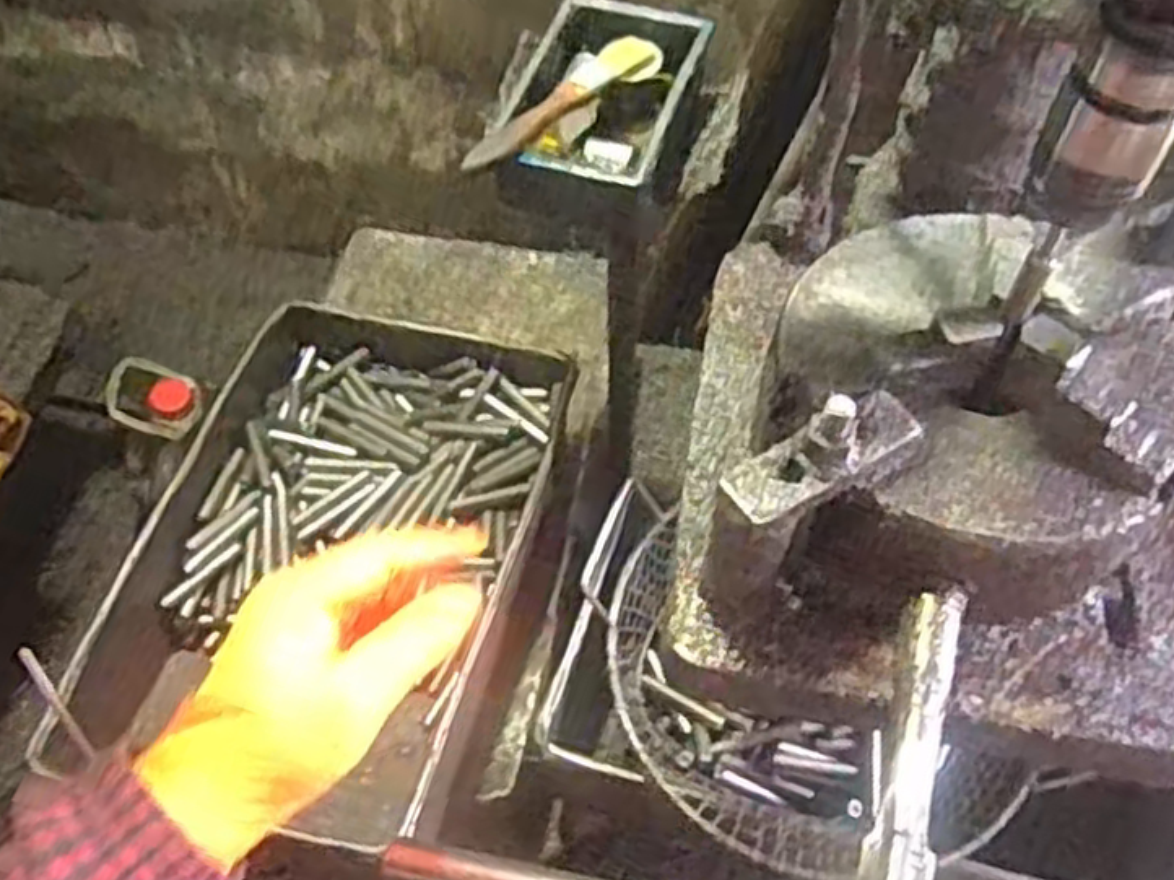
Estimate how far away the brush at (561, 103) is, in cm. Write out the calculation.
Edge pixels: (461, 161), (662, 50)
True size parallel to the image plane ≈ 13.4 cm
Size in the image = √((662 - 461)² + (161 - 50)²) = 230 px
Focal length ≈ 1100 px
Depth = focal length × true size / size in the image = 1100 × 13.4 / 230 = 64.1 cm
